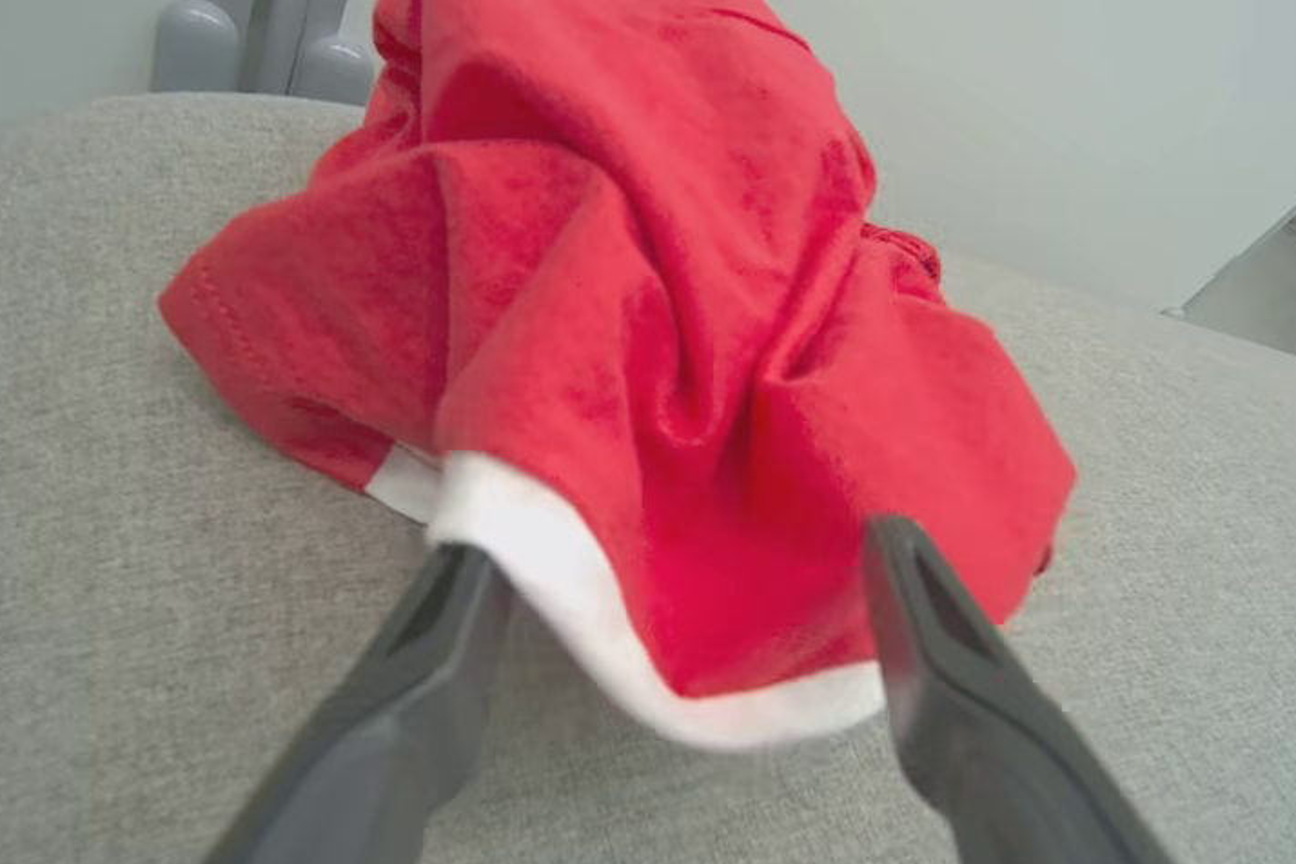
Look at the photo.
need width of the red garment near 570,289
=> Around 0.14 meters across.
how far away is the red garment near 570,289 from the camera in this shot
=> Approximately 0.11 meters.
